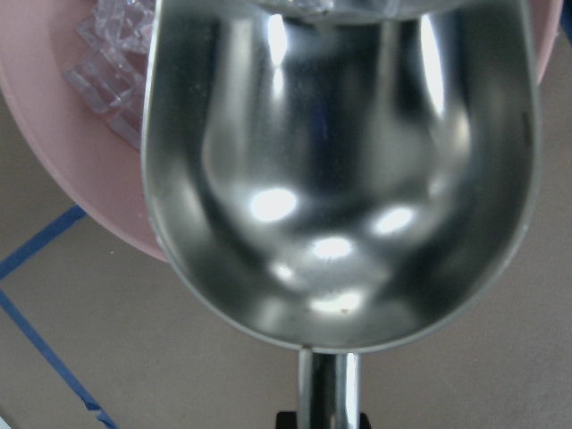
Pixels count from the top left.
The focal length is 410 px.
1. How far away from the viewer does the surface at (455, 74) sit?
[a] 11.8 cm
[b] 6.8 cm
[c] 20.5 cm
a
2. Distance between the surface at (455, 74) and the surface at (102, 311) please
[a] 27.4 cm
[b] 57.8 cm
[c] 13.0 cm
a
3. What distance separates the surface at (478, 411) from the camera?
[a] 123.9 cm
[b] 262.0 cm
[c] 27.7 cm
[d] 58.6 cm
c
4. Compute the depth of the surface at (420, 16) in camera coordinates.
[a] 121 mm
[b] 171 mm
a
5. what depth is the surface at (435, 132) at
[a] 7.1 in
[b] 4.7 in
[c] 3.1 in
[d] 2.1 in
b
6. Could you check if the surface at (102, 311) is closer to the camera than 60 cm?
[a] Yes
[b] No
a
